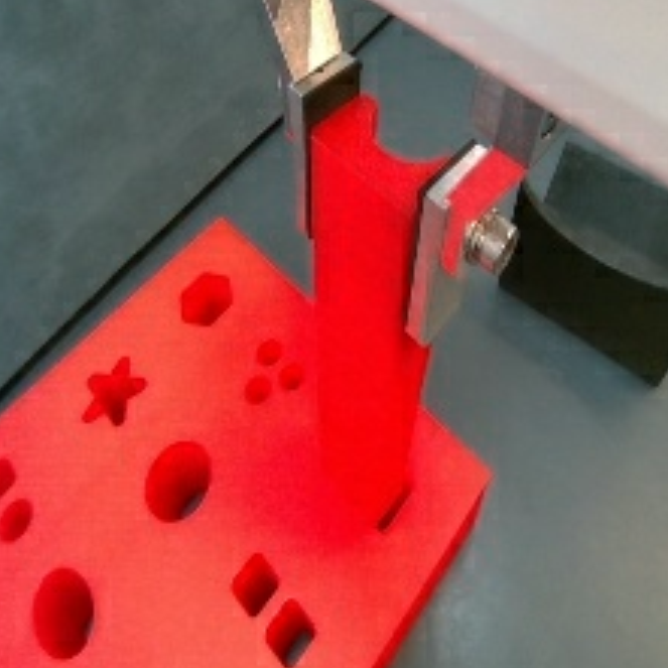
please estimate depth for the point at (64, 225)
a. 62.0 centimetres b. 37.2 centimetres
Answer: b
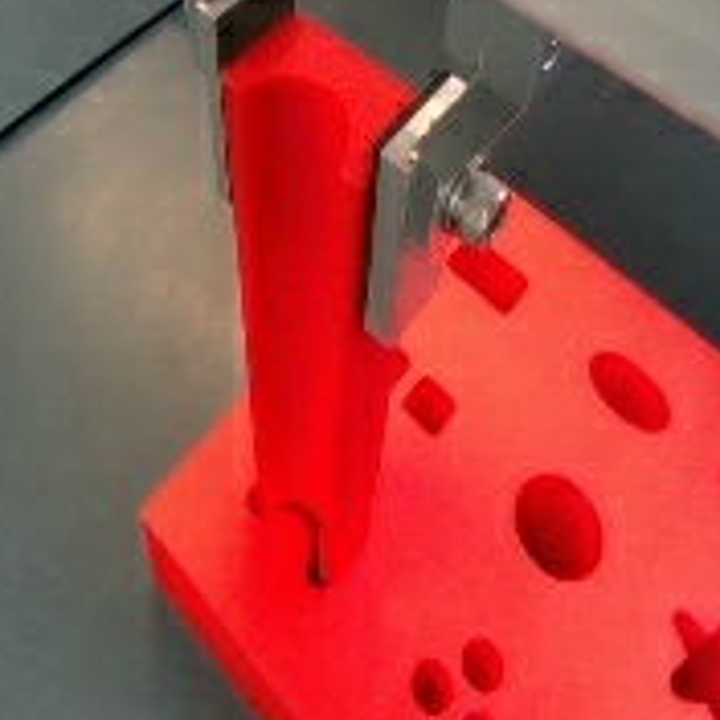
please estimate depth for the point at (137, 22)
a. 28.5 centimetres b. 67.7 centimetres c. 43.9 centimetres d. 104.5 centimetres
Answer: c
